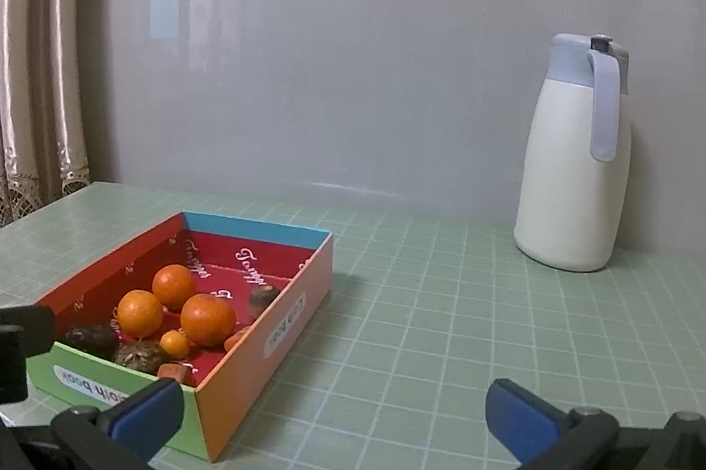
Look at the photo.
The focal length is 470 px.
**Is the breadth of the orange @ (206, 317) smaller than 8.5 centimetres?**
Yes

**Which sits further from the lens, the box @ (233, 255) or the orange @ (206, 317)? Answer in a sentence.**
That would be the box.

